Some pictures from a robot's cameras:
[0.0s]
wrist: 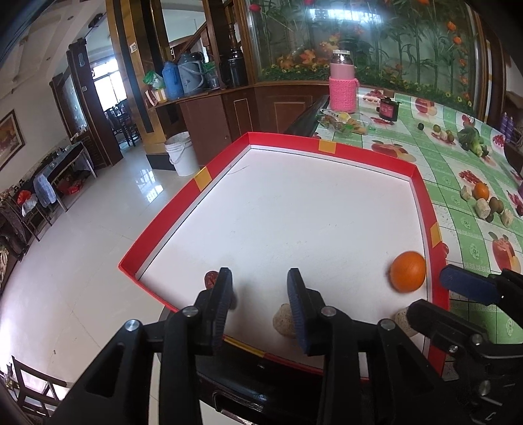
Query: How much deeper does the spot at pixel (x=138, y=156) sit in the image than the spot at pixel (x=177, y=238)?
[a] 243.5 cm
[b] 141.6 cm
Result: [a] 243.5 cm
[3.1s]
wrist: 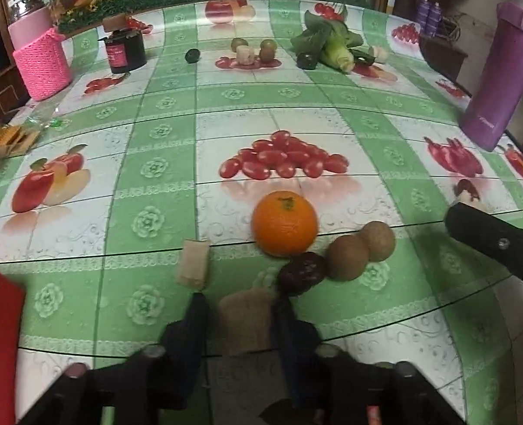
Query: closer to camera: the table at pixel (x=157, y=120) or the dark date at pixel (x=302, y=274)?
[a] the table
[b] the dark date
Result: [b] the dark date
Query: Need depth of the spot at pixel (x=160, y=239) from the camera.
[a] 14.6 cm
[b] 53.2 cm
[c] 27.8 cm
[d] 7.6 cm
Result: [a] 14.6 cm
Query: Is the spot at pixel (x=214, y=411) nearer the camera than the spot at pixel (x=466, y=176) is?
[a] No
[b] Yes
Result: [b] Yes
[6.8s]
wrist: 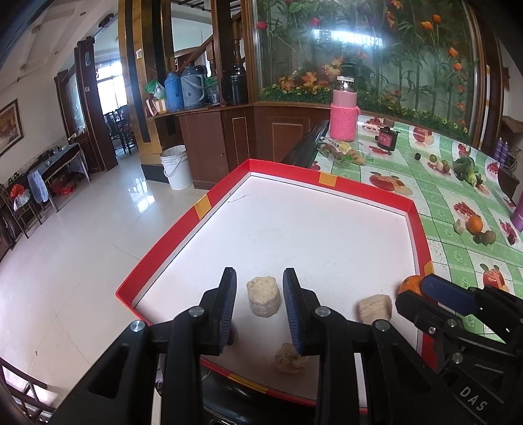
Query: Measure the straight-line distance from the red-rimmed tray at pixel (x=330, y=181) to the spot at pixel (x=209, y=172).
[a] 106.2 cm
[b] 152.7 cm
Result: [b] 152.7 cm
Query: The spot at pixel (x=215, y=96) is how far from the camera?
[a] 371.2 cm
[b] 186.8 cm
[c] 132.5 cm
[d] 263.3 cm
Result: [c] 132.5 cm
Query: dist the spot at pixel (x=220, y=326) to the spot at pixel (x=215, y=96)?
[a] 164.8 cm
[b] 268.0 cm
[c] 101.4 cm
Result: [a] 164.8 cm
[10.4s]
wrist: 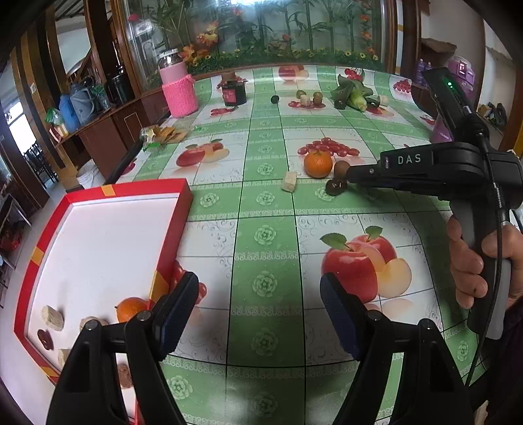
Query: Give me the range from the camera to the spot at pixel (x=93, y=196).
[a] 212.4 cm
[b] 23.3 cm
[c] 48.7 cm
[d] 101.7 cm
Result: [b] 23.3 cm
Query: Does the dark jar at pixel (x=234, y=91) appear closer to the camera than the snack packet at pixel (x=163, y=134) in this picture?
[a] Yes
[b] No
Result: [b] No
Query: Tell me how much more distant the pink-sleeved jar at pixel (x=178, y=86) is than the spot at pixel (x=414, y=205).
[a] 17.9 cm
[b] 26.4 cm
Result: [a] 17.9 cm
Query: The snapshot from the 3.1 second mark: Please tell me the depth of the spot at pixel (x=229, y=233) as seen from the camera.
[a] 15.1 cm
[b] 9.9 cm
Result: [a] 15.1 cm
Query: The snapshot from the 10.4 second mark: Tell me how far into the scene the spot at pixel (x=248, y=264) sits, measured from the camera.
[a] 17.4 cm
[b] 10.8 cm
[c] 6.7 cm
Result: [a] 17.4 cm
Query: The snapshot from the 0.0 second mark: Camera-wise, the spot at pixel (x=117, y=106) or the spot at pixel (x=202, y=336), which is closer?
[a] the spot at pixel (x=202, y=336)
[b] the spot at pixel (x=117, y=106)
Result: [a] the spot at pixel (x=202, y=336)
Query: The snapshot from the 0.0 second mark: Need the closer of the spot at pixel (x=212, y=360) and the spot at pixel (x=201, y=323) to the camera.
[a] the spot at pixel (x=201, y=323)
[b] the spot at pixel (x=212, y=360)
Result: [a] the spot at pixel (x=201, y=323)
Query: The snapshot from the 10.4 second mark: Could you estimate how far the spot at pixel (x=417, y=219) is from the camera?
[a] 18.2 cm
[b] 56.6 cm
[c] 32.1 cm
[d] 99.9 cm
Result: [a] 18.2 cm
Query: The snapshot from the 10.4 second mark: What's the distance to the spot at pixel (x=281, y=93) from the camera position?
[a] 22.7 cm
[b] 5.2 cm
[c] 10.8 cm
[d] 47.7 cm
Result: [d] 47.7 cm
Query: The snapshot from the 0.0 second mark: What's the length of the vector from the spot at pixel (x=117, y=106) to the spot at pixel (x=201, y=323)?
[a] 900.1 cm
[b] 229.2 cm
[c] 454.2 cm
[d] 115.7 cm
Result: [c] 454.2 cm
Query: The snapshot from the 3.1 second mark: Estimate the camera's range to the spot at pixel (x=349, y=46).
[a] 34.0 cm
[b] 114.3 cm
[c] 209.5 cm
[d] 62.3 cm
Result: [a] 34.0 cm
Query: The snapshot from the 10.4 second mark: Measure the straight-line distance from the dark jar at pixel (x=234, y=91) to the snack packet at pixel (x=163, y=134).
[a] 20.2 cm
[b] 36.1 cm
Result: [a] 20.2 cm
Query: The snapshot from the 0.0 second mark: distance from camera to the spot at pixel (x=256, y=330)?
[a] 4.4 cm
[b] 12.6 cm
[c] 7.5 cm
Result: [b] 12.6 cm
